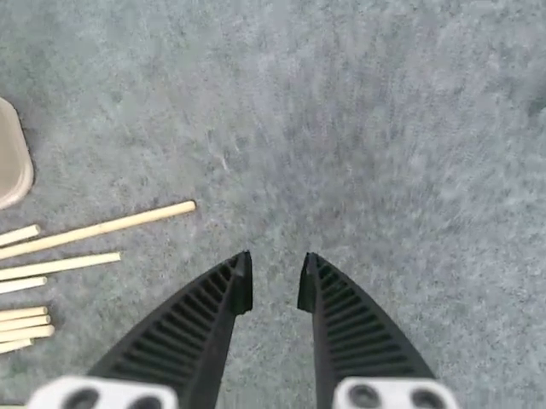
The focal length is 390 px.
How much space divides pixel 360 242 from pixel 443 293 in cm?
4.8

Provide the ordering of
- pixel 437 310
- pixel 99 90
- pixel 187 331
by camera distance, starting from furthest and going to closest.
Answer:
pixel 99 90, pixel 437 310, pixel 187 331

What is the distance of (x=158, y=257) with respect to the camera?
213 millimetres

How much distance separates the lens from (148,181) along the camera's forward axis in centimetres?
22.1

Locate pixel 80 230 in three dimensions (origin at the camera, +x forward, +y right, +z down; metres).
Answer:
(0.217, -0.105, 0.017)

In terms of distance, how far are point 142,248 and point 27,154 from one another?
8.9cm

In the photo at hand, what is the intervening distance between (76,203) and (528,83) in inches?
10.33

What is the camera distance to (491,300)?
198 mm

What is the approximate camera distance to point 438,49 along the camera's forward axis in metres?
0.221

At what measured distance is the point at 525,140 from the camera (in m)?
0.210

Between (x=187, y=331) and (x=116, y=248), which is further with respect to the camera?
(x=116, y=248)

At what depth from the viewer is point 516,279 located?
19.8 centimetres

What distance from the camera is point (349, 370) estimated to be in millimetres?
83

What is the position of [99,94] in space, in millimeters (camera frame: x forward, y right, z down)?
(234, -102, -64)

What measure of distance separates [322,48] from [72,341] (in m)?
0.214

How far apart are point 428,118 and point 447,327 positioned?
0.112 m

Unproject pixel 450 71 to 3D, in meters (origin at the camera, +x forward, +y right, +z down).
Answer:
(0.218, 0.102, -0.073)

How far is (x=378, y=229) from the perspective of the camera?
0.207 metres

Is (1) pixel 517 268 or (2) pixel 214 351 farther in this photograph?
(1) pixel 517 268

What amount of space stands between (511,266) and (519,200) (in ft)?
0.115

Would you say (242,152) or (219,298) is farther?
(242,152)

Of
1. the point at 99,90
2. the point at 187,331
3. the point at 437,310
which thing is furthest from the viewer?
the point at 99,90

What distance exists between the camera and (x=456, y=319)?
0.647ft
